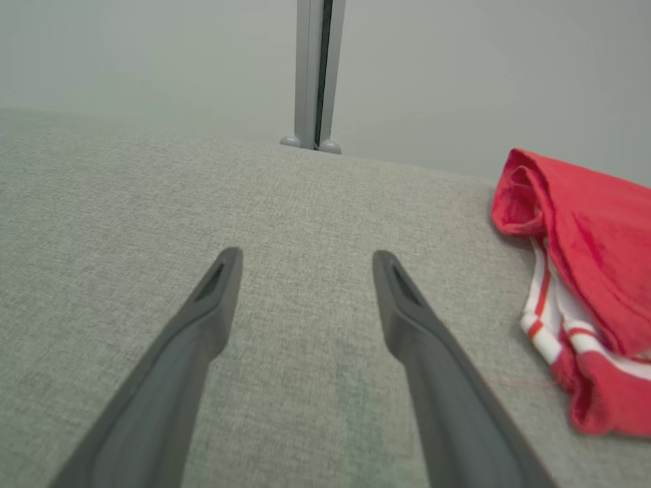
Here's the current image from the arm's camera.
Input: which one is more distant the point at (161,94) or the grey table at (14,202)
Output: I think the point at (161,94).
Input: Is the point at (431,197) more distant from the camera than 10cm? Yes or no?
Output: Yes
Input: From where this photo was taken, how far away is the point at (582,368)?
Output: The camera is 4.8in from the point at (582,368).
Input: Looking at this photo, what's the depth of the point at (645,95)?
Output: It's about 17.0in away.
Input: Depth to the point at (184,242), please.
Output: Close to 6.7in.
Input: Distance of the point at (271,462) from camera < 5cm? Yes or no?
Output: No
